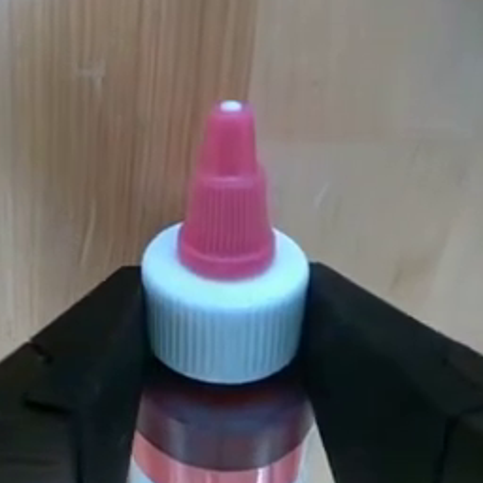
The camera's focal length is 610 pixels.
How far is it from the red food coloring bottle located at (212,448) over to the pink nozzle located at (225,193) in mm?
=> 39 mm.
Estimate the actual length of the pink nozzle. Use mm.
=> 26 mm.
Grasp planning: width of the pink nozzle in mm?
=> 11 mm.
